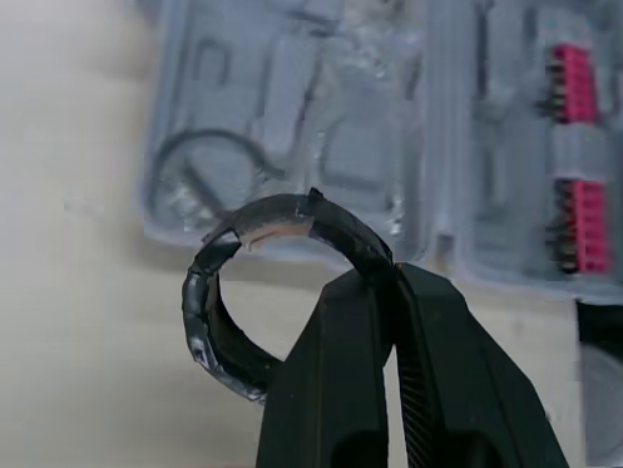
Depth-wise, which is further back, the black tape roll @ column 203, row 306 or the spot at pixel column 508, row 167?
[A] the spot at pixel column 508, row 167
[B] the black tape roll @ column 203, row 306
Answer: [A]
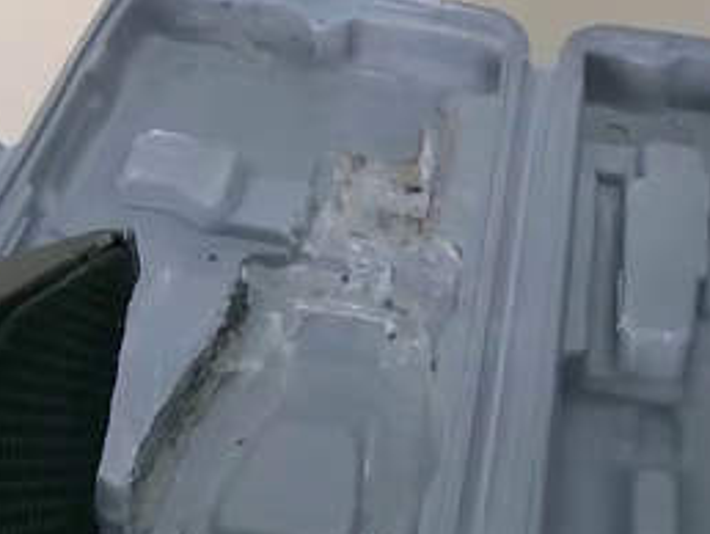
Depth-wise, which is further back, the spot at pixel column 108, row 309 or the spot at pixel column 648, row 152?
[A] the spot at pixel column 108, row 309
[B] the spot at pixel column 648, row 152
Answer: [B]
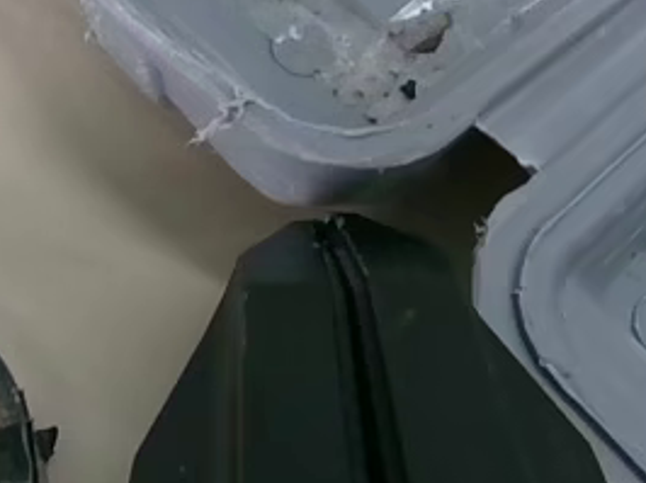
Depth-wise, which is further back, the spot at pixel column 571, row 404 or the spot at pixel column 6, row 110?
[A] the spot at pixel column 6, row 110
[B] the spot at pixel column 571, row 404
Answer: [A]
